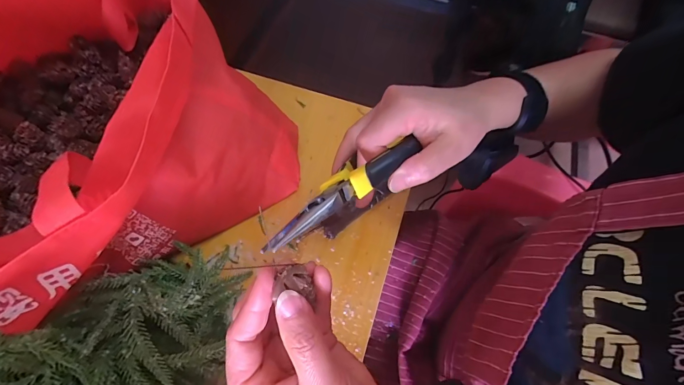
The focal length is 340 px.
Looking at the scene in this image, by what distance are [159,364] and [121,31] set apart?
0.33m

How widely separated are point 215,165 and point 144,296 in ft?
0.40

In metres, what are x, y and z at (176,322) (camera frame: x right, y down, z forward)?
(-0.133, 0.104, 0.270)

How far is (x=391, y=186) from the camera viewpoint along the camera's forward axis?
0.23 metres

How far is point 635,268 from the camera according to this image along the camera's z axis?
7.15 inches

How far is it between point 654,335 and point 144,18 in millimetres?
521

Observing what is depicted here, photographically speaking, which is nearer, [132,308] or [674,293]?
[674,293]

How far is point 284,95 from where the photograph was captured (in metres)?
0.48

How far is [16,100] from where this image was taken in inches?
13.76

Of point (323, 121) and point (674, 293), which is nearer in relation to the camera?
point (674, 293)

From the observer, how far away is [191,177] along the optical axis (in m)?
0.29

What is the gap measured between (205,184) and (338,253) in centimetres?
15.8

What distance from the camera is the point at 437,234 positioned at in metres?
0.42

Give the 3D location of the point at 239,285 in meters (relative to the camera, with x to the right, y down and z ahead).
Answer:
(-0.106, 0.096, 0.348)

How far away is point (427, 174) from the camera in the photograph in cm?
22.0

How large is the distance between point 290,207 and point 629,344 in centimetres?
31.4

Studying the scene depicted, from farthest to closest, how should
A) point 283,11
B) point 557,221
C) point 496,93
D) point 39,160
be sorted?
point 283,11 → point 39,160 → point 496,93 → point 557,221

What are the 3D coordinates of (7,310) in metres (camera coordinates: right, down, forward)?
(-0.216, 0.076, 0.218)

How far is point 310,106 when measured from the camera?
478 millimetres

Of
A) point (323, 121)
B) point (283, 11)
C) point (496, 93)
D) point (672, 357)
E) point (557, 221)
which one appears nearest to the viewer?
point (672, 357)

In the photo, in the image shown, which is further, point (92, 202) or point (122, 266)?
point (122, 266)

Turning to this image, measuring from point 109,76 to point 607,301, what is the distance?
1.625ft

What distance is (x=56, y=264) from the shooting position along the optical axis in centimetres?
22.2
